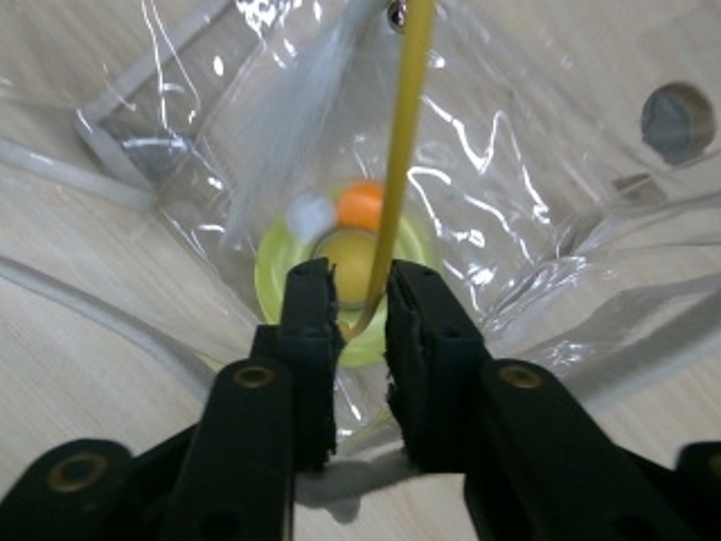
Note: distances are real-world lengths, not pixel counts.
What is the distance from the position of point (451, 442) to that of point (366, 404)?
0.663 ft

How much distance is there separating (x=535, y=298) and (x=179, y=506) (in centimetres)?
26.9

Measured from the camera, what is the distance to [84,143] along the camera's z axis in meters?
0.245

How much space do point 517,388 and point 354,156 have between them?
0.721 feet

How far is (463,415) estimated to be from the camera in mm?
81

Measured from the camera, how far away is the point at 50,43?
0.241 meters

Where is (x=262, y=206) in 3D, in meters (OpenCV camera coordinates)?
(-0.054, -0.035, 0.265)

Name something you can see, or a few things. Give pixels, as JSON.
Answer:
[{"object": "thin yellow strip", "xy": [402, 170]}]

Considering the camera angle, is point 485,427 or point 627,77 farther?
point 627,77

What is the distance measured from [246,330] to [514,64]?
0.714 feet

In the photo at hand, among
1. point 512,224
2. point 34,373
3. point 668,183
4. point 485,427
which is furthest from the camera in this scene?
point 668,183

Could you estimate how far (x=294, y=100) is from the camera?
26.7 centimetres

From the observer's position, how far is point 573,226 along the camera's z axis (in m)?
0.299

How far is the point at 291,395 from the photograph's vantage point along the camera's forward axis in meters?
0.068

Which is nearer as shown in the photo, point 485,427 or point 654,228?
point 485,427

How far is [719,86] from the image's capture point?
322mm

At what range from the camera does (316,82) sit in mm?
269

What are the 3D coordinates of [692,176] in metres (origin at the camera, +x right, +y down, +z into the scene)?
(0.203, -0.058, 0.318)
